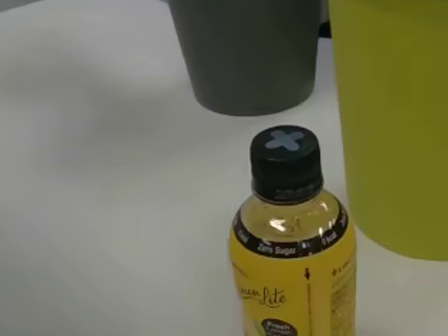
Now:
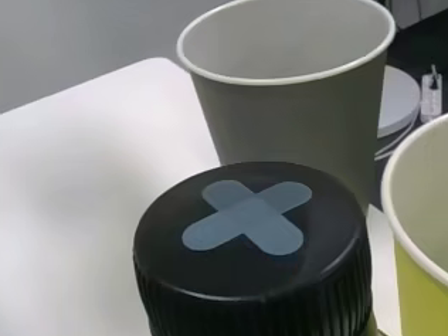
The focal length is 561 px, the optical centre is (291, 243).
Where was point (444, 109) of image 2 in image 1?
hidden
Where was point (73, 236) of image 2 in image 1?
[28, 110]
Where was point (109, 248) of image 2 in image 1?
[65, 117]
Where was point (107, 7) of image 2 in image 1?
out of view
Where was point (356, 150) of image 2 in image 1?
out of view
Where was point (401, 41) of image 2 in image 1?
hidden
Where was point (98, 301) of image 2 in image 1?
[53, 154]
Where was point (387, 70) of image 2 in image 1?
hidden
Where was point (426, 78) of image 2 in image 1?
hidden
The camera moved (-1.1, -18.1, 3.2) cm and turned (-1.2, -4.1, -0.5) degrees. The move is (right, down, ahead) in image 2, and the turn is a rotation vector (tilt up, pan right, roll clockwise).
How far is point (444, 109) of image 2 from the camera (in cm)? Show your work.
In image 1: hidden, so can't triangulate
Depth: about 222.3 cm
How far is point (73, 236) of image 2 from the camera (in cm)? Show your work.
In image 1: (28, 110)
Lens distortion: small
With the camera's turn undone = (28, 110) rotated by (1.2, 4.1, 0.5) degrees = (75, 100)
Parallax in y = 100 - 236 = -136 px
Pixels from centre = 100 - 243 = -143 px
Depth = (focal length * move down - pixels from centre * move ahead) / parallax = (561 * (-18.1) - (-143) * 3.2) / (-136) = (-10154.1 - (-457.6)) / (-136) = -9696.5 / (-136) = 71.3 cm
